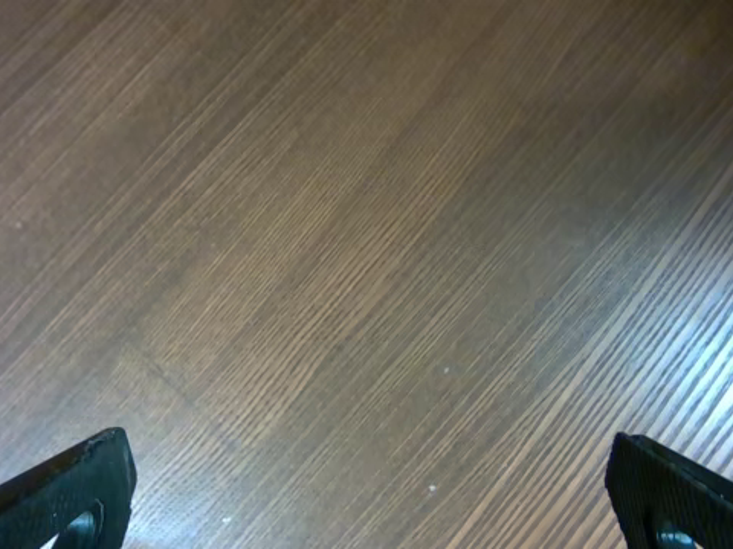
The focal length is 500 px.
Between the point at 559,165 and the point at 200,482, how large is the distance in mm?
291

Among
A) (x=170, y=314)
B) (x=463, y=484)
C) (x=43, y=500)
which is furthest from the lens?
(x=170, y=314)

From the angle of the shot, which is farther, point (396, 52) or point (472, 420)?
point (396, 52)

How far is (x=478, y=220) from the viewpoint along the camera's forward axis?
305mm

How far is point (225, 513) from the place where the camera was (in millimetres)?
291

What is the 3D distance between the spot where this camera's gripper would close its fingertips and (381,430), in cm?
20.6

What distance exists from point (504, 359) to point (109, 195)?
0.267 m

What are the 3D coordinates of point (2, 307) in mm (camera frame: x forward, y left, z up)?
(315, 227, -21)

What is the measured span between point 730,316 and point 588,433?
11.3 centimetres

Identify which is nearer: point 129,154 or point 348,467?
point 348,467

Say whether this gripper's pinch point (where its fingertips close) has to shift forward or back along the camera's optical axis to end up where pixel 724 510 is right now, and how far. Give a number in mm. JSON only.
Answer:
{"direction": "back", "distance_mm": 31}

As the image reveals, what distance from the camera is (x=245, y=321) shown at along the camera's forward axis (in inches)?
12.00

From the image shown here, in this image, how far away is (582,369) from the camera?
0.951 feet

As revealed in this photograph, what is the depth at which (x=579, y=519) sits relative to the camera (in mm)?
279

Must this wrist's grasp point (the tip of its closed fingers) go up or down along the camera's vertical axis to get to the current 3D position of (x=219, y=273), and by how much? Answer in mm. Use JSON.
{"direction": "up", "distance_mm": 35}

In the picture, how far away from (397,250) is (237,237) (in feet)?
0.329

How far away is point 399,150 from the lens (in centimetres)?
31.3

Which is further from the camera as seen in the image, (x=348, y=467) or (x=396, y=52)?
(x=396, y=52)

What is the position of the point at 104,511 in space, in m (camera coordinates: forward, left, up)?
(0.086, 0.045, -0.041)

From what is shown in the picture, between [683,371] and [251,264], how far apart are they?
0.268m

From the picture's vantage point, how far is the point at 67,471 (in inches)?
2.98

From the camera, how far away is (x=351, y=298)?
30.3cm

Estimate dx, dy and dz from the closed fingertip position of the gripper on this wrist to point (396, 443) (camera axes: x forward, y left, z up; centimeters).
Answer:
(19.6, -1.5, -6.5)

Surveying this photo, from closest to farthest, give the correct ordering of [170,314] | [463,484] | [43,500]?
[43,500] → [463,484] → [170,314]

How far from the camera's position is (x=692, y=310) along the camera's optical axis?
291 mm

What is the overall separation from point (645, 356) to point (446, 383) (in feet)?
0.393

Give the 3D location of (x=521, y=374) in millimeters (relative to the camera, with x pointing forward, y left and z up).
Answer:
(292, -92, -59)
